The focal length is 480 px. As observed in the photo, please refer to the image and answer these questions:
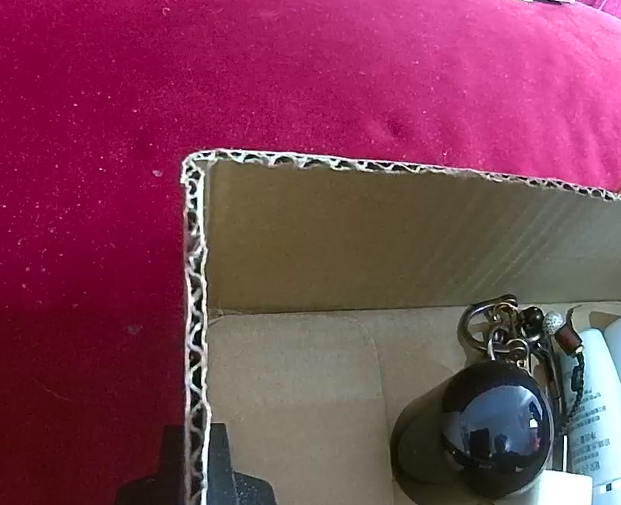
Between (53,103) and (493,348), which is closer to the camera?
(493,348)

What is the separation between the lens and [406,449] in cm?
12.4

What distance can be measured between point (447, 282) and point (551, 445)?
0.059 m

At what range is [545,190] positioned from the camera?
0.112m

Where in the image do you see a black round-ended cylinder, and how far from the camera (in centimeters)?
[478,432], 10.7 centimeters

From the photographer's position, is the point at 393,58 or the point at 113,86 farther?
the point at 393,58

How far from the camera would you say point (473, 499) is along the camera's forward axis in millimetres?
109

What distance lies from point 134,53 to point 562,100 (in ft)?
0.834

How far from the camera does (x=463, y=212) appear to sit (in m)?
0.116

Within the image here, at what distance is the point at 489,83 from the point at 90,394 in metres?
0.253

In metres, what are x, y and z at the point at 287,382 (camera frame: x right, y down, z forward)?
(-0.006, 0.038, 0.137)

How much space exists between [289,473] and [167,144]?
127 mm

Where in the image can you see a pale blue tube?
[607,464]

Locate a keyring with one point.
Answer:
(505,330)

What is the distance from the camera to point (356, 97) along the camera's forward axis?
0.214 m

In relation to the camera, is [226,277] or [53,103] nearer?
[226,277]

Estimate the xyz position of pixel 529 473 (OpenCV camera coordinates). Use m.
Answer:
(0.060, 0.053, 0.105)

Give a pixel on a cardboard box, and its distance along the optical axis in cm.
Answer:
(197, 322), 7.3 cm

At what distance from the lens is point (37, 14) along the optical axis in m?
0.215

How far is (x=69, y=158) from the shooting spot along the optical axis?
0.164 metres

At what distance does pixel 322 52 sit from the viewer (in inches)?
8.98
